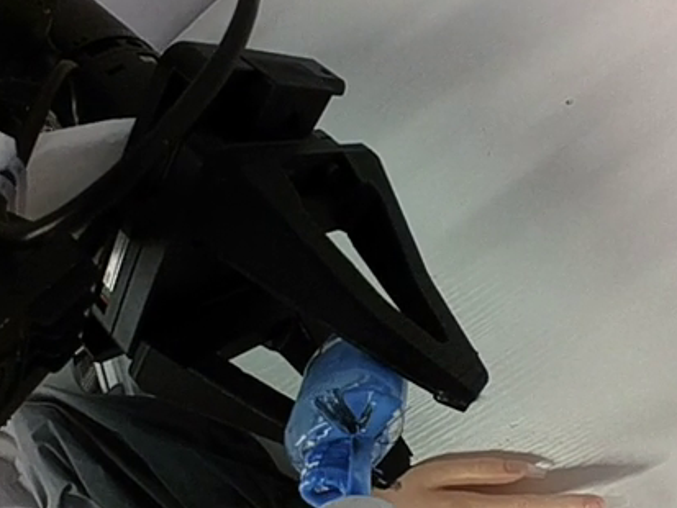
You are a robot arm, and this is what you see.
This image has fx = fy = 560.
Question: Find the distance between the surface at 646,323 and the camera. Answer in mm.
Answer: The camera is 294 mm from the surface at 646,323.

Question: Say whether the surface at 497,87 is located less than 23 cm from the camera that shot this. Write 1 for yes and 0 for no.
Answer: 0

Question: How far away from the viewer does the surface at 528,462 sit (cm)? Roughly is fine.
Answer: I'd say 31 cm.

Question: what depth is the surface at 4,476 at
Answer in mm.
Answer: Somewhere near 476 mm.

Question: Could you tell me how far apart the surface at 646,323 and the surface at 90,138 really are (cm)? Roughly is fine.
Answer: approx 30 cm

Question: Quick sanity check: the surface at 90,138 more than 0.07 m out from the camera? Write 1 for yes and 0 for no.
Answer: 1

